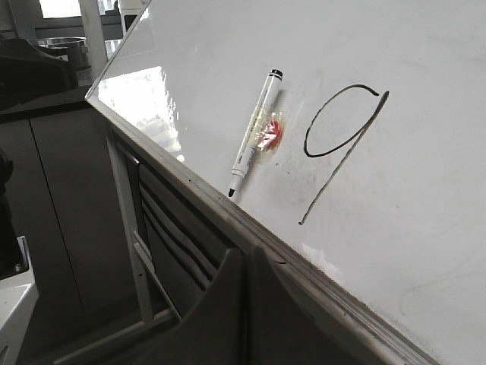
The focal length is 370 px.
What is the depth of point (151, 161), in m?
0.550
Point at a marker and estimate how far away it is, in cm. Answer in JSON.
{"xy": [240, 169], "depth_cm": 35.7}
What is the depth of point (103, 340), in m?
1.234
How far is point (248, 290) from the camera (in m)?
0.088
